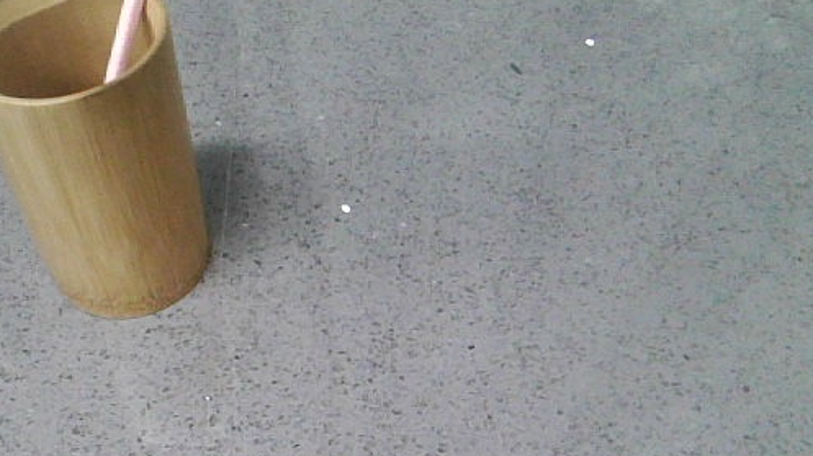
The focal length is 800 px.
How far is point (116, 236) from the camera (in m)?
0.337
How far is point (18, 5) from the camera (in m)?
0.322
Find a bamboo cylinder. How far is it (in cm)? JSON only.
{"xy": [94, 152], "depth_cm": 29.8}
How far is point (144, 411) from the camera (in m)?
0.356
